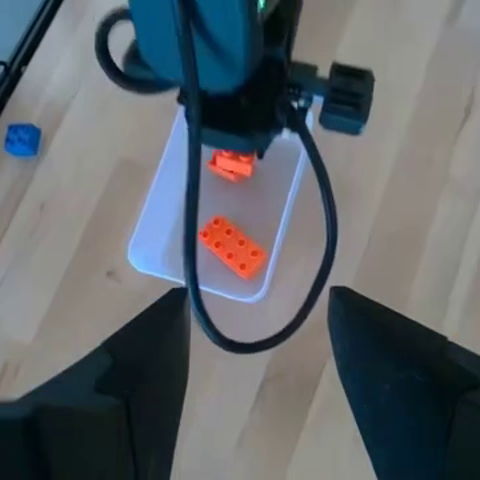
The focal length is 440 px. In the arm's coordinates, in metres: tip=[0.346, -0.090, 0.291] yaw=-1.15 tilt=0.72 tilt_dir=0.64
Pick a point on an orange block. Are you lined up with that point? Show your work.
Orange block: at (239, 252)
Going straight down, the gripper lands at: (300, 371)
Offset right in the image ≈ -0.051 m
Offset up in the image ≈ 0.107 m
Image right, in the arm's axes = (cos(yaw), sin(yaw)) = (cos(-1.15), sin(-1.15)) = (0.408, -0.913)
Image up, in the arm's axes = (-sin(yaw), cos(yaw)) = (0.913, 0.408)
Move = offset right × image right + offset up × image up = -0.051 × (0.408, -0.913) + 0.107 × (0.913, 0.408) = (0.077, 0.090) m
Target = tip + move = (0.346, -0.090) + (0.077, 0.090) = (0.423, 0.000) m
Length of the move = √(0.077² + 0.090²) = 0.118 m
Lined up (within 0.02 m)? 0.118 ≥ 0.02, so no
